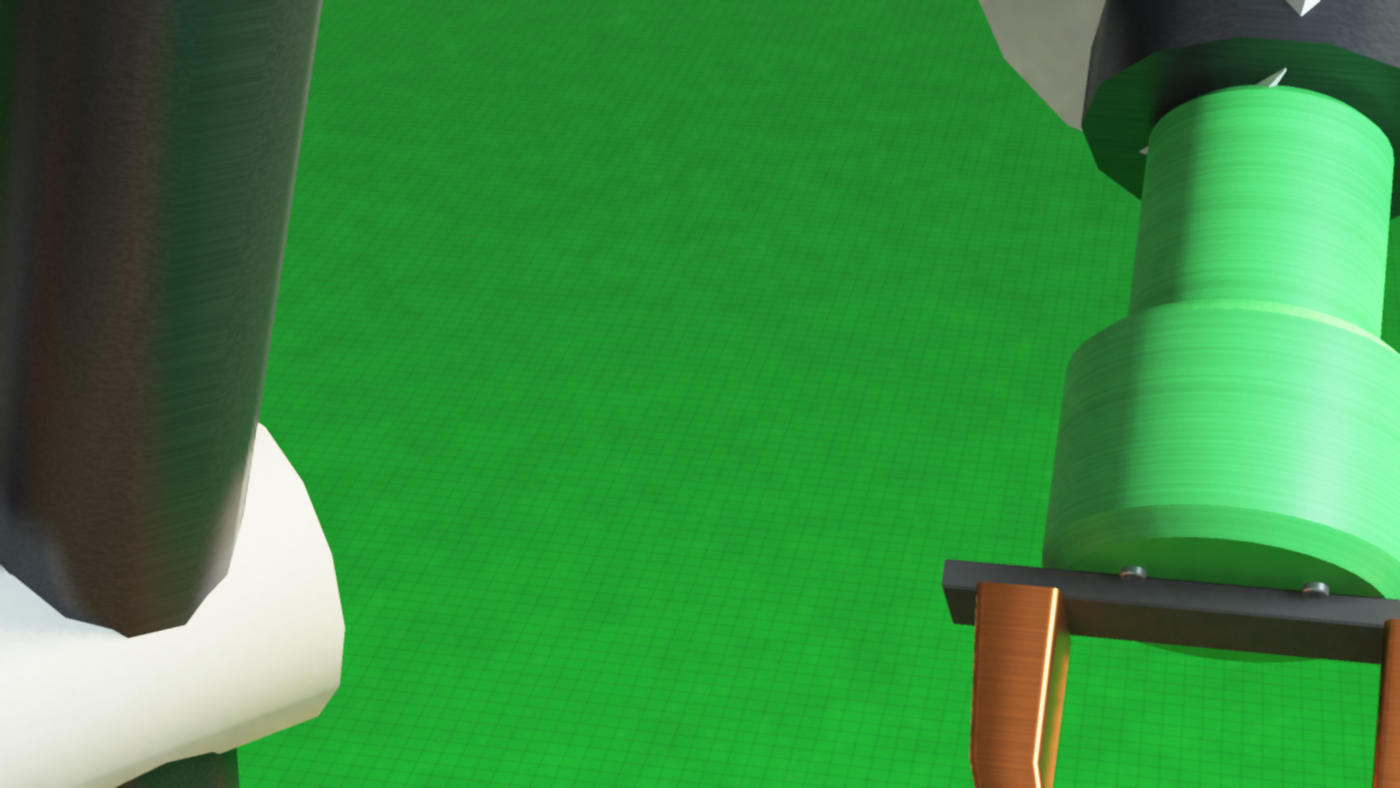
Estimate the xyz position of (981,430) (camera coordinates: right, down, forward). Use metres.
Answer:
(0.286, 0.037, 2.702)

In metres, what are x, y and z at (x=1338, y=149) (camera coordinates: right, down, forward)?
(0.127, -0.049, 0.531)

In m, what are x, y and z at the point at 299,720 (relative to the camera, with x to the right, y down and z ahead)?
(-0.122, 0.099, 0.811)

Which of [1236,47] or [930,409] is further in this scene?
[930,409]

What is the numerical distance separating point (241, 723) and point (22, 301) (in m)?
0.168

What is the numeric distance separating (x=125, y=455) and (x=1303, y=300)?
0.325m

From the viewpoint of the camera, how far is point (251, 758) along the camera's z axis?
7.069 ft

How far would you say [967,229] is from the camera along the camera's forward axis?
10.450ft

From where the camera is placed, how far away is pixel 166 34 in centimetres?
60.9

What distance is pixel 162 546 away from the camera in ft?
2.380

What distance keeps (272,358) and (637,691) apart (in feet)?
2.521

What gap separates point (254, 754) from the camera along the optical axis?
2.160 metres

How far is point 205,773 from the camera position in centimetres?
79.3

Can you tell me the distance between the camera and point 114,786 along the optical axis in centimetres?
77.2

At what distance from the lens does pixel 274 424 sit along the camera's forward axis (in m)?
2.698

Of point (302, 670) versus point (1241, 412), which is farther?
point (302, 670)

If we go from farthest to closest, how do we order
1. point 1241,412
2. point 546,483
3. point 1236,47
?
point 546,483
point 1236,47
point 1241,412

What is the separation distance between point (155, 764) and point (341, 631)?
0.215 feet

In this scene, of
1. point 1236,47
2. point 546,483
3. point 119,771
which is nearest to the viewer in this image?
point 1236,47

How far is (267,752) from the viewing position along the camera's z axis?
7.096ft

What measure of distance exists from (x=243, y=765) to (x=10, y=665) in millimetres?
1451

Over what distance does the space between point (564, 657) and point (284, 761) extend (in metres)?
0.273
